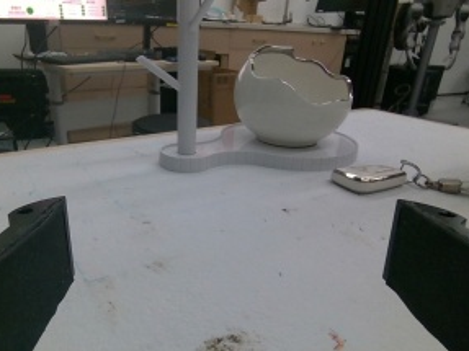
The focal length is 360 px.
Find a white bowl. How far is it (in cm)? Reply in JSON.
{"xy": [293, 97], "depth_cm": 36.5}
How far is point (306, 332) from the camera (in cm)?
17.5
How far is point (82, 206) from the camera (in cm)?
29.2
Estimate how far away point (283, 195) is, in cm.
32.4
